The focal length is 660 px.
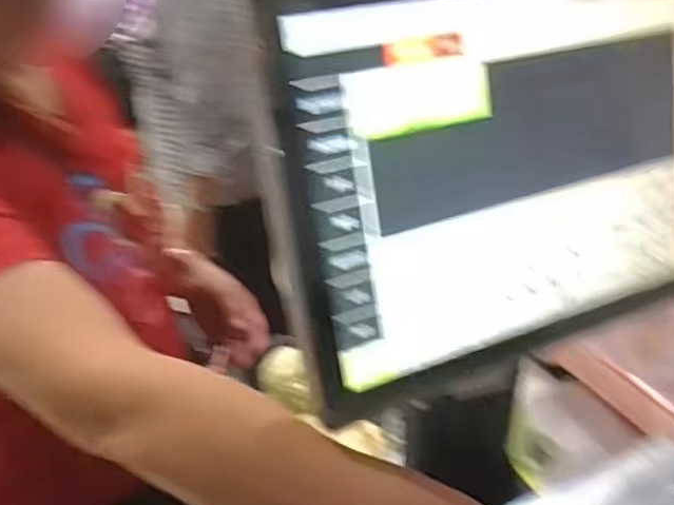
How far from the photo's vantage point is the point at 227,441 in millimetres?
399

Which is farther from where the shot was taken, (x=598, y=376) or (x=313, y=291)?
(x=598, y=376)

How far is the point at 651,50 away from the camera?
0.48 meters

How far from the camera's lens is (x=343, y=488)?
404 millimetres

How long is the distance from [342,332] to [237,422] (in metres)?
0.08

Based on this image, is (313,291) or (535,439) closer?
(313,291)

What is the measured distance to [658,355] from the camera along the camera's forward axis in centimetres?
82.4

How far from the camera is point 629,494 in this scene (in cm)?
63.1

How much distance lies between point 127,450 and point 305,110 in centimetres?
23.7

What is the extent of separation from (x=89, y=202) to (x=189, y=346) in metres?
0.29

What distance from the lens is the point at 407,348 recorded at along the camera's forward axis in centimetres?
45.4

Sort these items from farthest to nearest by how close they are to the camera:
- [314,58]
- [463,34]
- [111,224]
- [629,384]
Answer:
[629,384]
[111,224]
[463,34]
[314,58]

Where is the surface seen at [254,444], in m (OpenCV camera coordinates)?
(-0.049, 0.114, 0.399)

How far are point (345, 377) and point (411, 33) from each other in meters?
0.22

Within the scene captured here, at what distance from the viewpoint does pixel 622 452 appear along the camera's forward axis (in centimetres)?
74.4

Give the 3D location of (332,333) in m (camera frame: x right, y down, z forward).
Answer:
(-0.002, 0.050, 0.410)

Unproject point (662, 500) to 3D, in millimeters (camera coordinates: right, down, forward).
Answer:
(297, 225, 597)

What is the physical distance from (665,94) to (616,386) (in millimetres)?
473

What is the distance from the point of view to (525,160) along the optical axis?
500 millimetres

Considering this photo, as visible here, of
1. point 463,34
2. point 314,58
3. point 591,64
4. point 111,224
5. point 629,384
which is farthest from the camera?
point 629,384

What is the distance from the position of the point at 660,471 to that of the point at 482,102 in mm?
422

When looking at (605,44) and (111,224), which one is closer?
(605,44)

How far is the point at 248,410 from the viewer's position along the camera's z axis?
0.41 meters
